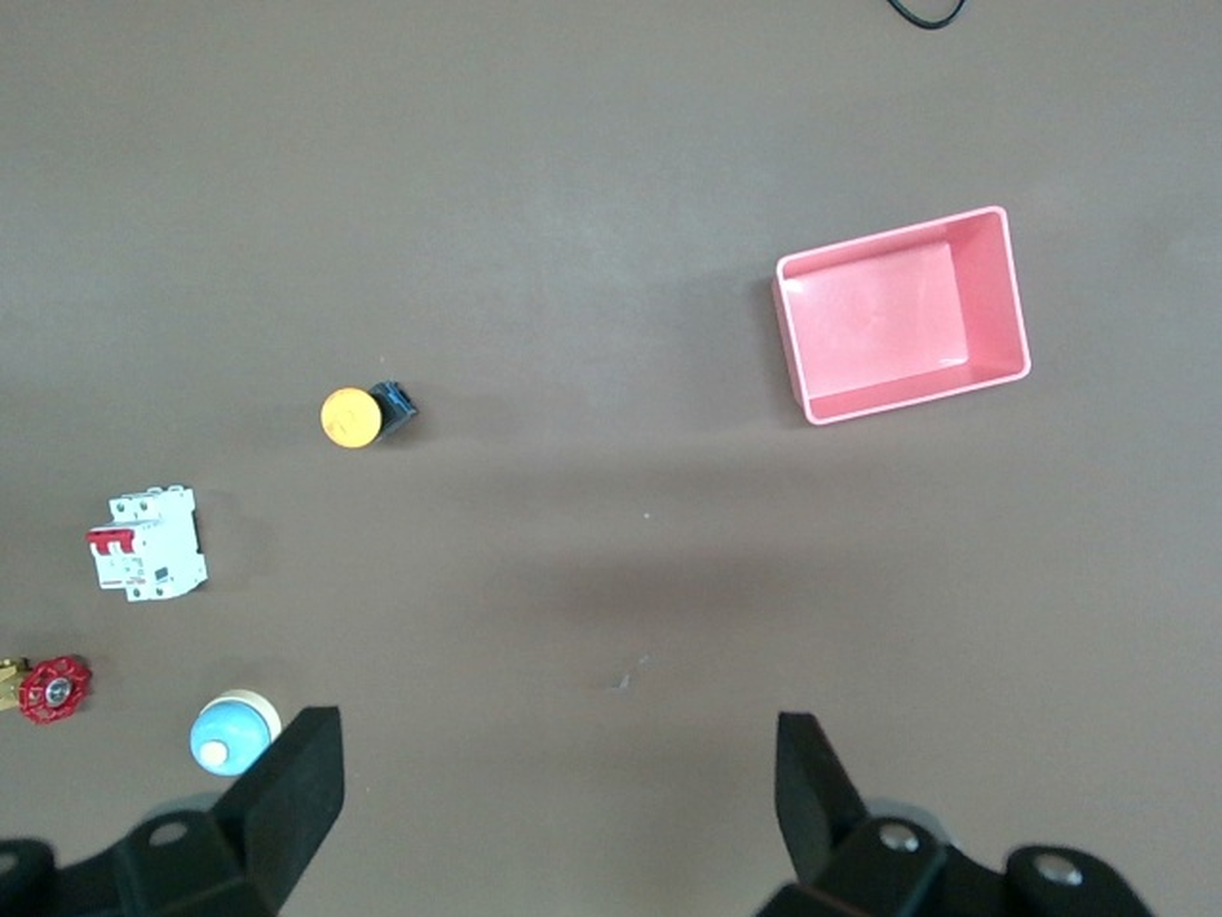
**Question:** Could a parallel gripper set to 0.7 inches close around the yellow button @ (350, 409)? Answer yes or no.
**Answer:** no

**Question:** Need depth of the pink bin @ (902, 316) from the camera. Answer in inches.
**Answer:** Roughly 20.8 inches.

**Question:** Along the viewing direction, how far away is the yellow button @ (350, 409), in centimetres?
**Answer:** 47.0 centimetres.

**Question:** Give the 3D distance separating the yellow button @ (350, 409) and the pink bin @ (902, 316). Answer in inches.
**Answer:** Somewhere around 15.2 inches.

